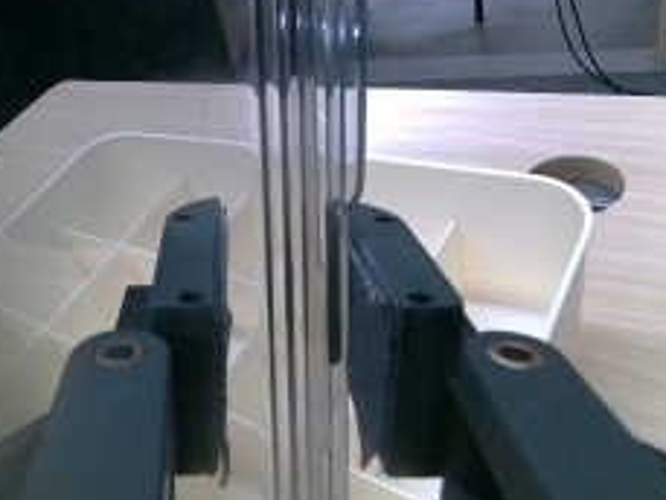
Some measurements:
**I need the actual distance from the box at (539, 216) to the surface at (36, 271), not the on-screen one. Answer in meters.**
0.20 m.

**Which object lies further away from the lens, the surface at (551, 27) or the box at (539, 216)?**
The surface at (551, 27).

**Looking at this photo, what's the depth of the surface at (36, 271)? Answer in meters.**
0.18 m.

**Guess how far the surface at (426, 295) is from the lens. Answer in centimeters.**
8 cm.

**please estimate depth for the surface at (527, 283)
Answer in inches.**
12 in.

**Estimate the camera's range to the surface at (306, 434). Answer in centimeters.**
11 cm.

